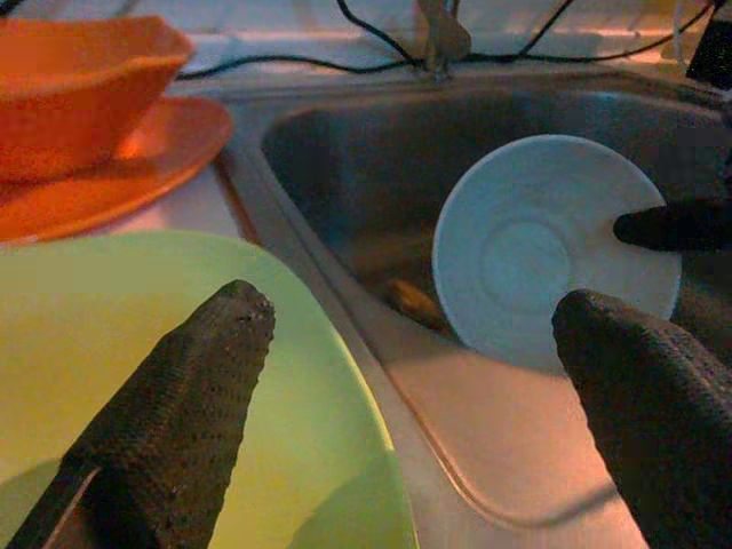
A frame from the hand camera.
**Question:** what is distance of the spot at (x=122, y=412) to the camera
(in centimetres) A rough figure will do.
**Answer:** 6

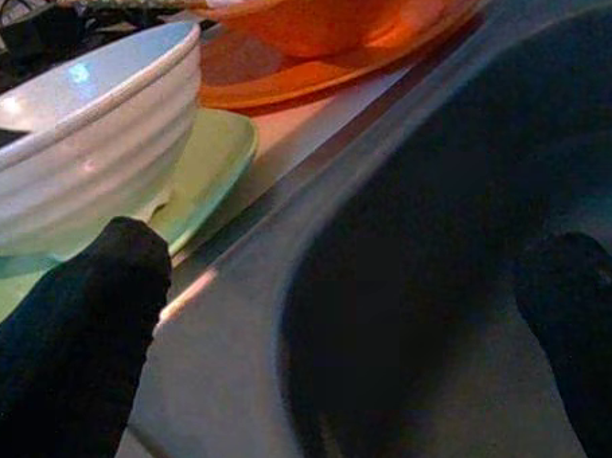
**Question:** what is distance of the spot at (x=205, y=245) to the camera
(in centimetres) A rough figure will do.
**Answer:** 25

